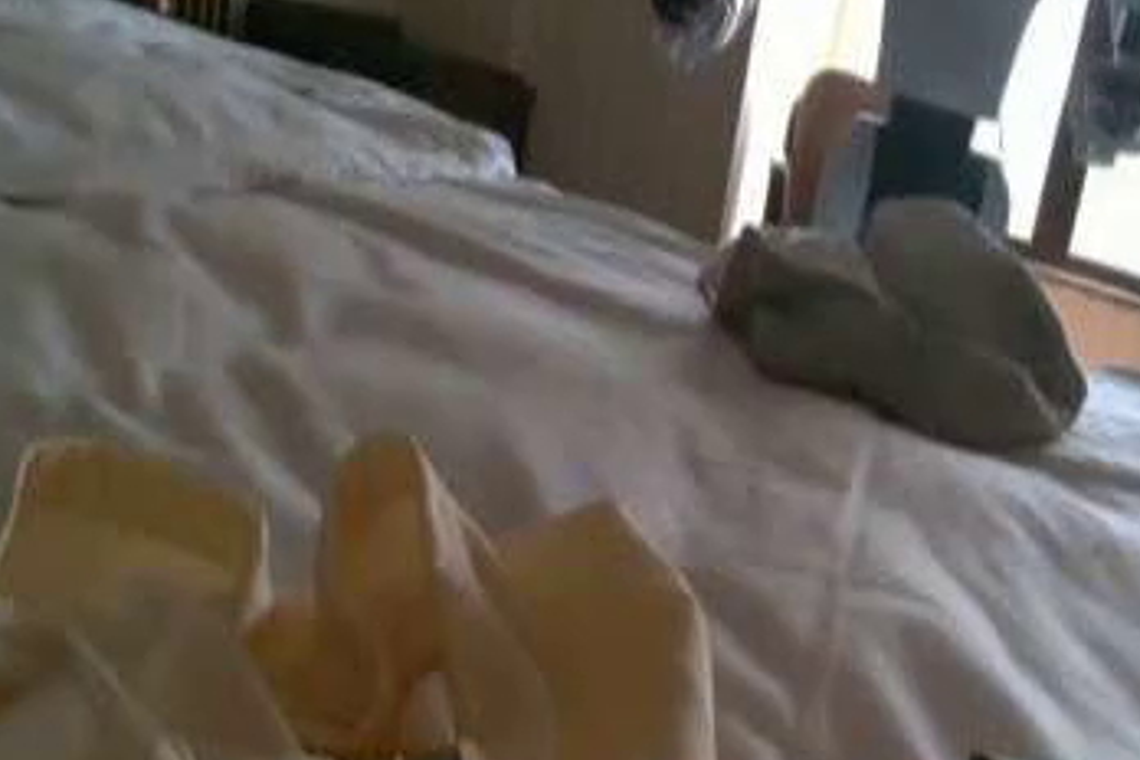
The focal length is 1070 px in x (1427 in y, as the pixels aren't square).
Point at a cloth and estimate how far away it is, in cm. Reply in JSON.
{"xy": [951, 368], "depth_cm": 86.2}
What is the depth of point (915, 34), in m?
1.54
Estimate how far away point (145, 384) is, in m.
0.54
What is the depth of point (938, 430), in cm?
86.4
